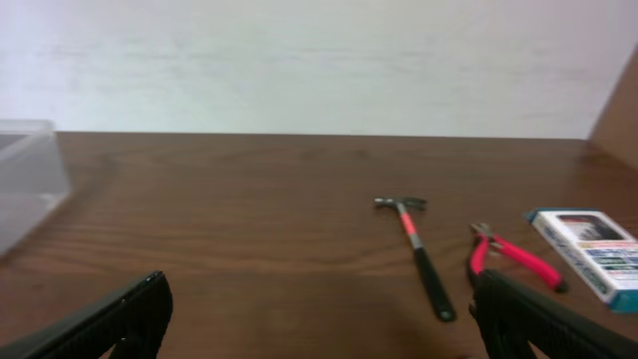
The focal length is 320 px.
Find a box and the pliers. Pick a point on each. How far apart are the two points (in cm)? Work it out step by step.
Box: pixel (34, 182), depth ≈ 36.0 cm
Pliers: pixel (488, 239), depth ≈ 36.1 cm
Difference in the image plane ≈ 51.5 cm
Depth difference = 36.1 - 36.0 = 0.1 cm
Straight-line distance = √(difference in the image plane² + depth difference²) = √(51.5² + 0.1²) = 51.5 cm
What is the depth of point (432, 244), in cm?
36.4
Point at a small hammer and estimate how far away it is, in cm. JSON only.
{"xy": [400, 203], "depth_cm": 41.8}
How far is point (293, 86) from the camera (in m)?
0.558
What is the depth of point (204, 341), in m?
0.258
